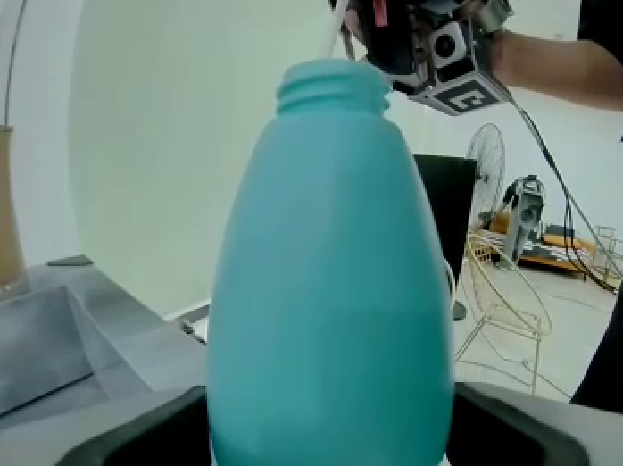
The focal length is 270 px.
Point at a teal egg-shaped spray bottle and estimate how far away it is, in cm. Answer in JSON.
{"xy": [334, 334], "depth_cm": 6.5}
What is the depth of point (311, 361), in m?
0.064
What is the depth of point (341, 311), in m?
0.065
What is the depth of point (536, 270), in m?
3.002
